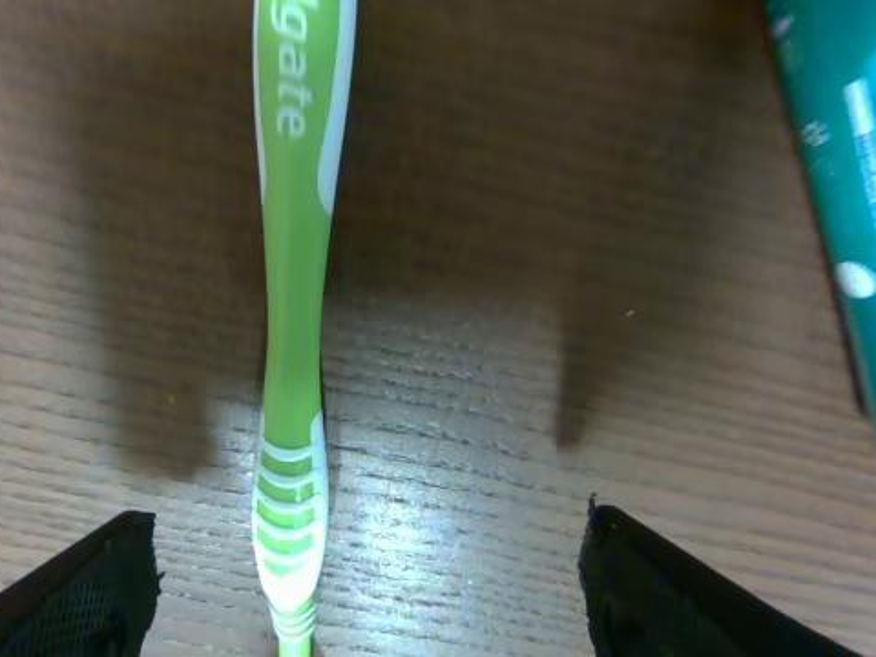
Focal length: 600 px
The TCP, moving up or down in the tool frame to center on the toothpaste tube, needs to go 7 cm up.
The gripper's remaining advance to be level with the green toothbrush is 1 cm.
